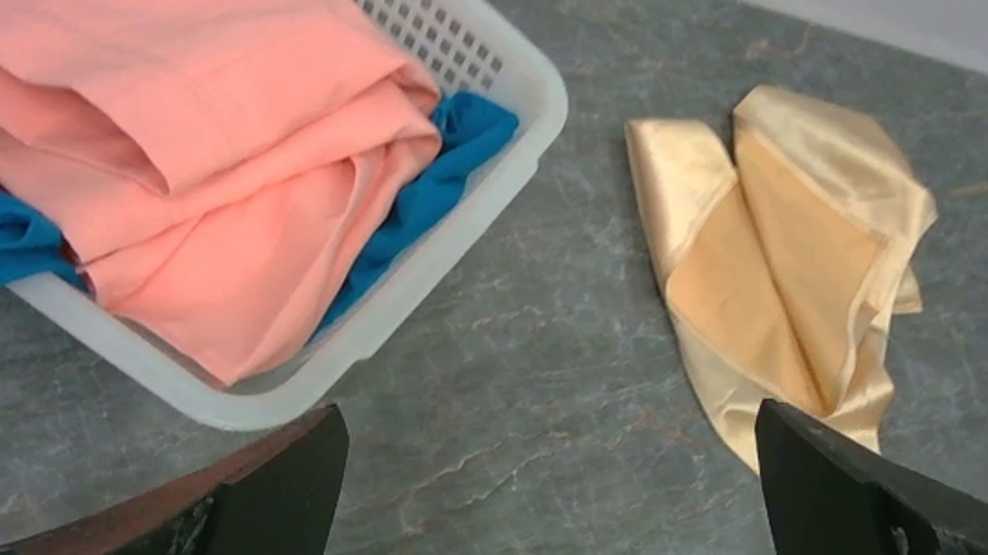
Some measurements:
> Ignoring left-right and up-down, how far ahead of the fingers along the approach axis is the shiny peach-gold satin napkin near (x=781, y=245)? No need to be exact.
31 centimeters
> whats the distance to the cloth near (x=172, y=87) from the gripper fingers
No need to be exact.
25 centimeters
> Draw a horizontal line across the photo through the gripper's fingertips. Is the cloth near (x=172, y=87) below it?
nope
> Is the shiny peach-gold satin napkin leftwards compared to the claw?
nope
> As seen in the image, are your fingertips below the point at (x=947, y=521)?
nope
